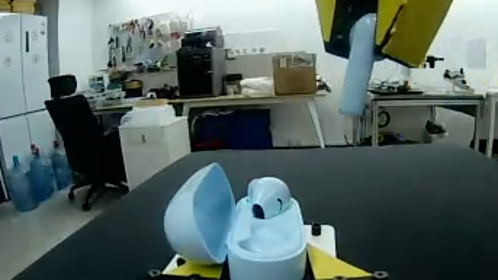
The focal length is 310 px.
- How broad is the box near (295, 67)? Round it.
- 1 foot.
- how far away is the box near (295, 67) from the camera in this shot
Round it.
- 8 feet.
